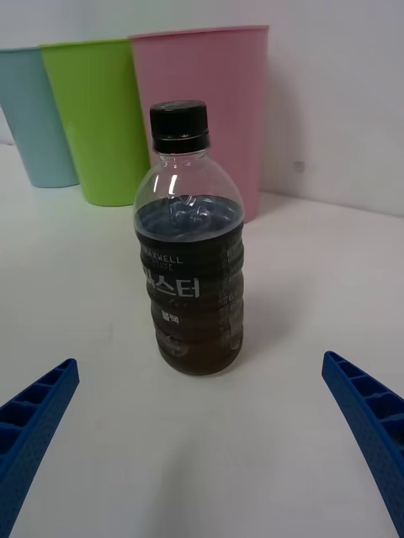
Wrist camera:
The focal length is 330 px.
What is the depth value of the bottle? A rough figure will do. 7 inches
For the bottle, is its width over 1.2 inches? Yes
